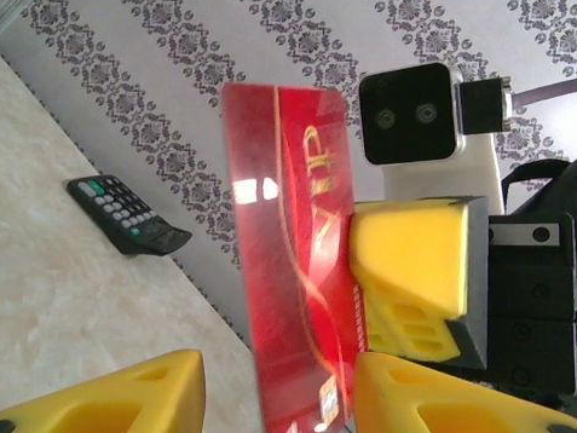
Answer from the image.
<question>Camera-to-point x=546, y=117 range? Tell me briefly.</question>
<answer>Somewhere near 66.6 centimeters.</answer>
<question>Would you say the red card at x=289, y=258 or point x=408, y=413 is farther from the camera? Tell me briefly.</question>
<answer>The red card at x=289, y=258.</answer>
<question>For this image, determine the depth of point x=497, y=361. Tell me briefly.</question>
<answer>Roughly 17.3 centimeters.</answer>
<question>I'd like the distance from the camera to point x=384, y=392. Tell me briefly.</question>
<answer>Depth: 7.4 centimeters.</answer>
